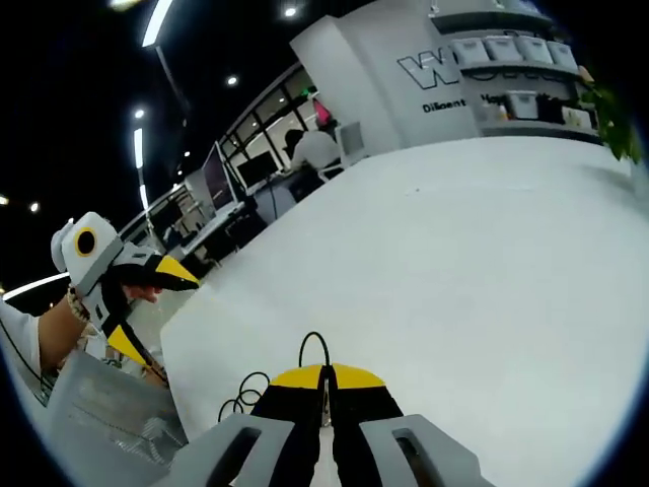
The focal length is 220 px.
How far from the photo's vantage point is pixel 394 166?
2.234 feet

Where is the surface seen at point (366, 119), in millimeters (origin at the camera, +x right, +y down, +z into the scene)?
(427, -1508, 1957)

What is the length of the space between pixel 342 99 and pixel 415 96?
2.699ft

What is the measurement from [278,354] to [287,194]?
2021 mm

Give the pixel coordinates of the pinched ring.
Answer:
[314,349]

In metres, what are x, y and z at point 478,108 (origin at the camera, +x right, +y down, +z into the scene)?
(1.521, -1.511, 1.352)

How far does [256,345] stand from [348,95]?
8.244ft

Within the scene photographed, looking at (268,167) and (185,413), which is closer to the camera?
(185,413)

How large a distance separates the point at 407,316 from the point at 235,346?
23.1cm

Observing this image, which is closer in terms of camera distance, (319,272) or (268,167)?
(319,272)

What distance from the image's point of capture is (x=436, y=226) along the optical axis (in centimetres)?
29.4

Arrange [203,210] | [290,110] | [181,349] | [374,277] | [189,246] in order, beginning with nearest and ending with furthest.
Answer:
[374,277]
[181,349]
[189,246]
[290,110]
[203,210]

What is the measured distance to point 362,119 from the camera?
197.7 cm

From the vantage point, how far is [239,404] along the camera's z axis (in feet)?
0.587

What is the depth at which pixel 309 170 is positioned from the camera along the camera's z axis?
199.6cm

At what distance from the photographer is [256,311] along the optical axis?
31.6 cm

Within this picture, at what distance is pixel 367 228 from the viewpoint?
384 millimetres

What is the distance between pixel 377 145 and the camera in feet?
6.569
